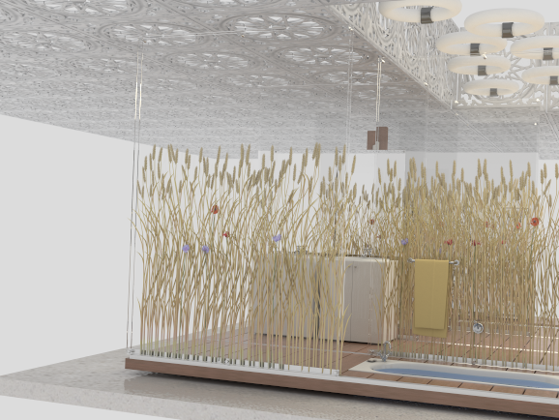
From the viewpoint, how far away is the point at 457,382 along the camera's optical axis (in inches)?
248

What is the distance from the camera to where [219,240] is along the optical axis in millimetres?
6702

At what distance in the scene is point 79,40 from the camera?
8.13 meters

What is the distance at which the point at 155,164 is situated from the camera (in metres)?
6.93

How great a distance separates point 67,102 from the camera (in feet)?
40.4

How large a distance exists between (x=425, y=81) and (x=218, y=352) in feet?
9.55

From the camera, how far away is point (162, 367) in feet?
22.5

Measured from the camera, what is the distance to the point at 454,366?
7.03m

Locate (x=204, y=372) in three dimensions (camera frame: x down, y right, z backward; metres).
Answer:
(1.28, -0.59, -6.73)

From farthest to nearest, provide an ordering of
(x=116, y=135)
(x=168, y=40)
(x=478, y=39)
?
(x=116, y=135), (x=478, y=39), (x=168, y=40)

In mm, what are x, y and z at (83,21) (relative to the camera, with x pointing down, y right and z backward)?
(-1618, -1686, -7344)

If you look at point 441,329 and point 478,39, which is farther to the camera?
point 478,39

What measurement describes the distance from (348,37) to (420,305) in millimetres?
2375

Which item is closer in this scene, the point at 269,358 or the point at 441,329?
the point at 269,358

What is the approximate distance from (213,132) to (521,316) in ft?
9.62

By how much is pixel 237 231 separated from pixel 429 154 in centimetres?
189

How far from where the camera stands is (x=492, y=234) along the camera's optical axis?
719 cm

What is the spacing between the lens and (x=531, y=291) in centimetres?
707

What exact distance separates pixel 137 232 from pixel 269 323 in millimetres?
1346

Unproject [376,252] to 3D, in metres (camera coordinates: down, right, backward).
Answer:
(0.37, 0.85, -7.53)

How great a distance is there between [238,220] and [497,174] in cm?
223

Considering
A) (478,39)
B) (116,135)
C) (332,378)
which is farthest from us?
(116,135)

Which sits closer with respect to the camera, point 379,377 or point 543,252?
point 379,377
